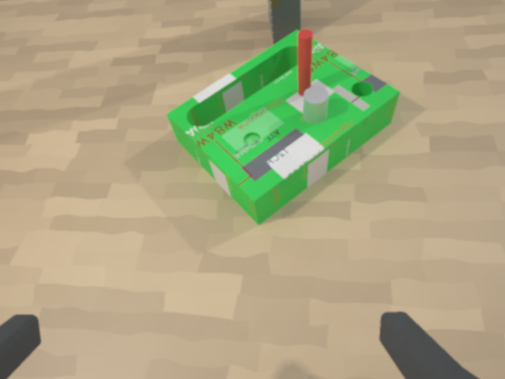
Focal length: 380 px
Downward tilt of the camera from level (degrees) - 56 degrees
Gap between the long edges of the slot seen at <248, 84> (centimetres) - 2.1 centimetres
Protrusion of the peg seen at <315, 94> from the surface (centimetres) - 1.7 centimetres
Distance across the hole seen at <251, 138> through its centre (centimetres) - 1.1 centimetres
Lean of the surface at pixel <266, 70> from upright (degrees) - 0 degrees
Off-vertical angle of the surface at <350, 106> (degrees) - 90 degrees
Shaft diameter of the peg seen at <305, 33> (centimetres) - 0.8 centimetres
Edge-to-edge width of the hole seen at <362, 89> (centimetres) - 1.4 centimetres
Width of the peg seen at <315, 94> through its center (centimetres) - 1.5 centimetres
